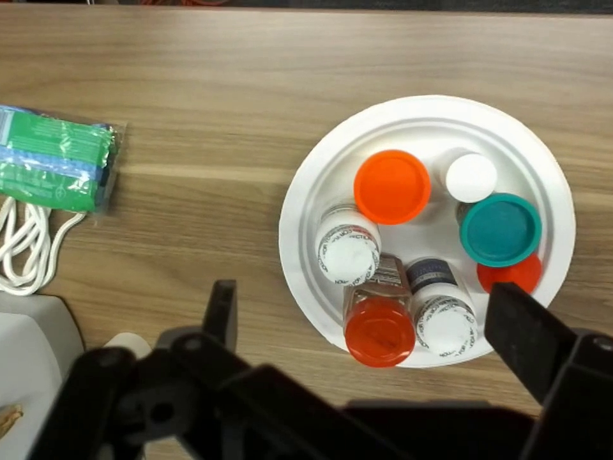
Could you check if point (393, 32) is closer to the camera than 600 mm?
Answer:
Yep
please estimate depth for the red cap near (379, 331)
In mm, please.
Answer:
Roughly 298 mm.
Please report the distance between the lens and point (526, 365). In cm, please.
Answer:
It's roughly 14 cm from the lens.
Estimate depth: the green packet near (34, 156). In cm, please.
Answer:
About 35 cm from the camera.
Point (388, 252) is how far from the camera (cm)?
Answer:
Approximately 39 cm.
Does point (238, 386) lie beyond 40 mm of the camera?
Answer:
Yep
